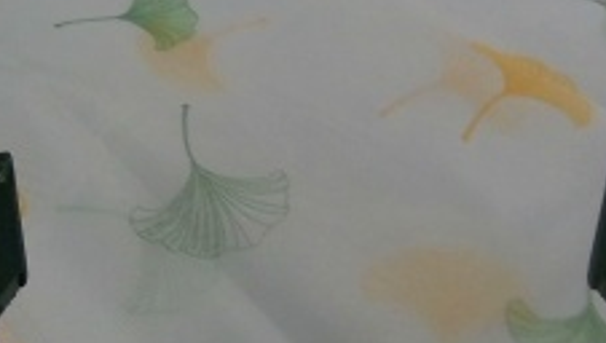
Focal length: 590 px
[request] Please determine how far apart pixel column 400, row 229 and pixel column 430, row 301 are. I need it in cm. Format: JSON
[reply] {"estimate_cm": 2.7}
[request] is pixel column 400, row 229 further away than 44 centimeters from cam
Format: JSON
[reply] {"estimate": false}
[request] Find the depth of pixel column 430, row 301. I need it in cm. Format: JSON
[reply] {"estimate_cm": 19.4}
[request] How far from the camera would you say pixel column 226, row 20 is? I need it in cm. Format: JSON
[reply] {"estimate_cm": 26.1}
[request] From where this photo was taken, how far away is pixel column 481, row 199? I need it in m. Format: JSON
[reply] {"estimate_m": 0.218}
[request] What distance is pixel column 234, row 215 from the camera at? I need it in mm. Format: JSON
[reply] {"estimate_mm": 204}
